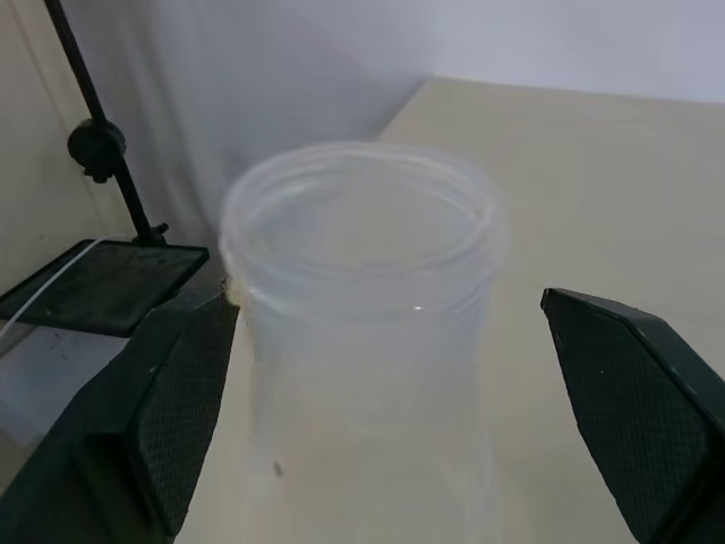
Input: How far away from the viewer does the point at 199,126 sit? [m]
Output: Close to 0.873 m.
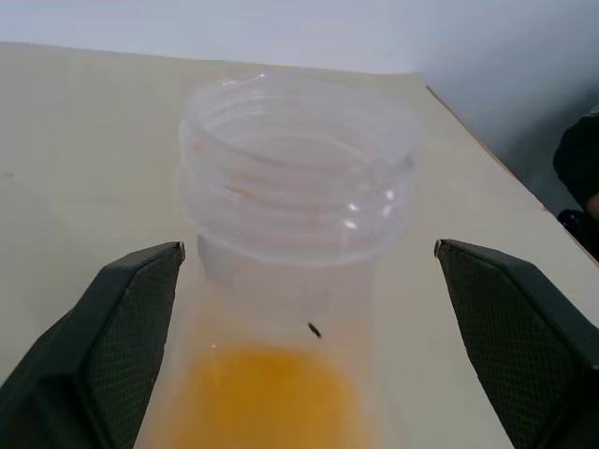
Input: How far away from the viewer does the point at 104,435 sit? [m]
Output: Close to 0.060 m.
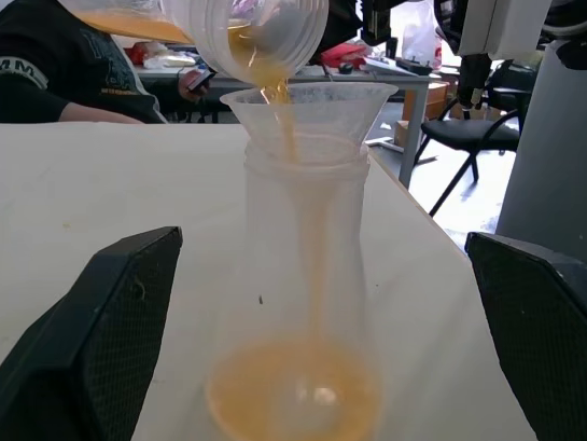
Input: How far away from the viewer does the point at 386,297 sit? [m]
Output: Close to 0.289 m.
